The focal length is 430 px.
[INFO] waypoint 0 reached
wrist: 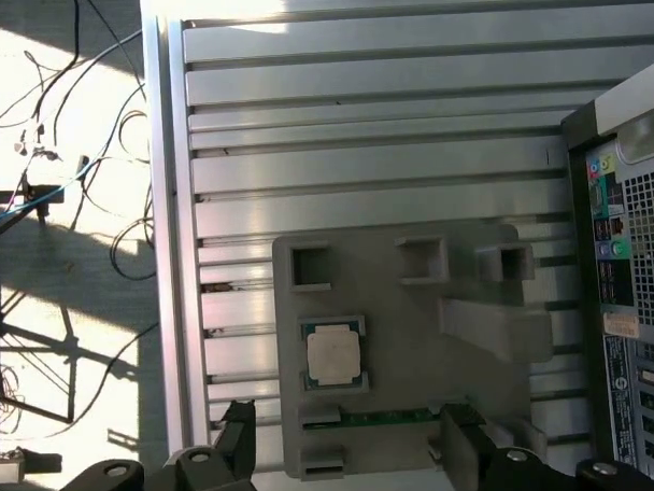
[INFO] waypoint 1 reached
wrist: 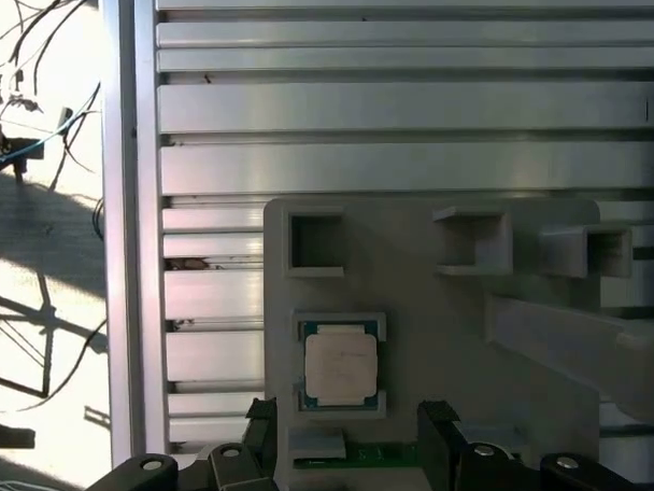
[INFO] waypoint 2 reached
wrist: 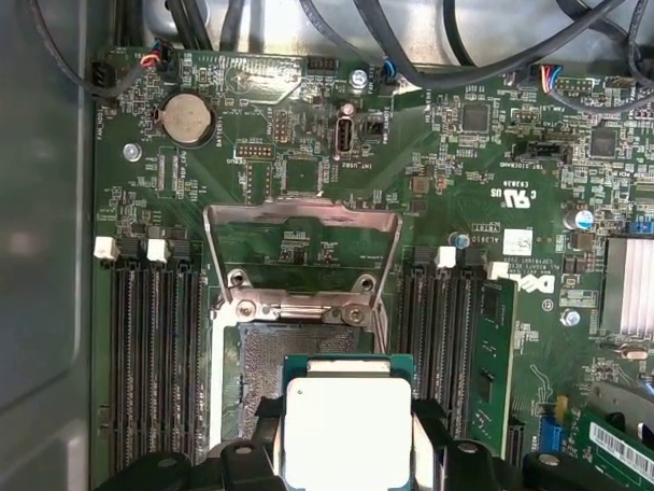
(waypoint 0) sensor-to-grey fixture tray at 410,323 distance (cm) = 36.8
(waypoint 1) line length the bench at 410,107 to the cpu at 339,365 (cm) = 17.0
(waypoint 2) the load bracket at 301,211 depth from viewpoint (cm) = 18.5
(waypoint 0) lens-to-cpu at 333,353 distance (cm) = 35.0
